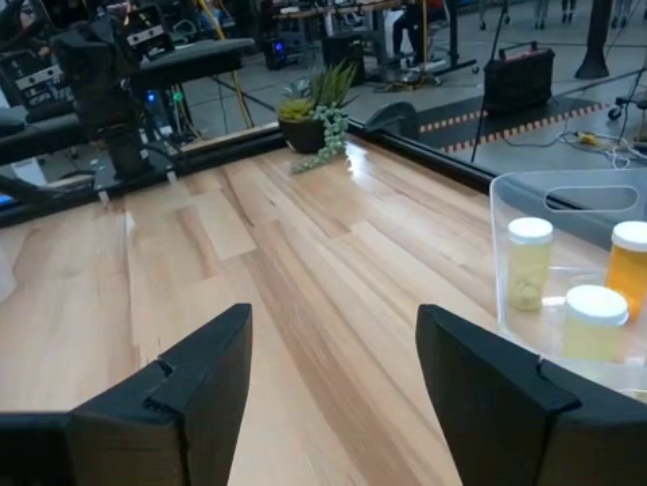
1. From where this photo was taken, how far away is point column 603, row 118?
9.8 ft.
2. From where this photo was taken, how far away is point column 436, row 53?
13.9 ft.
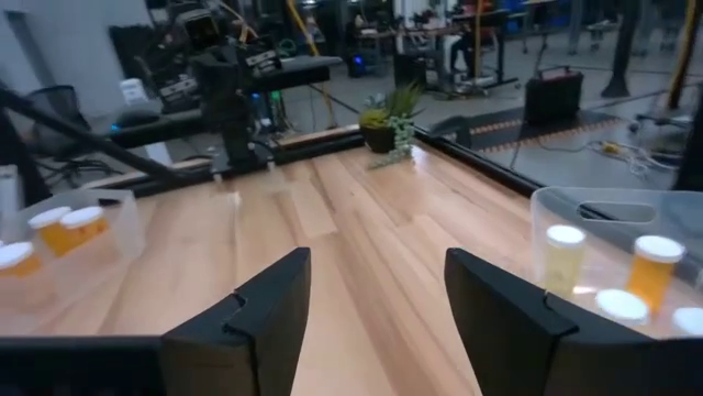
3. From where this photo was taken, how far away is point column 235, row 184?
2.2 ft.
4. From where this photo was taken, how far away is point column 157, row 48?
1.6 ft.
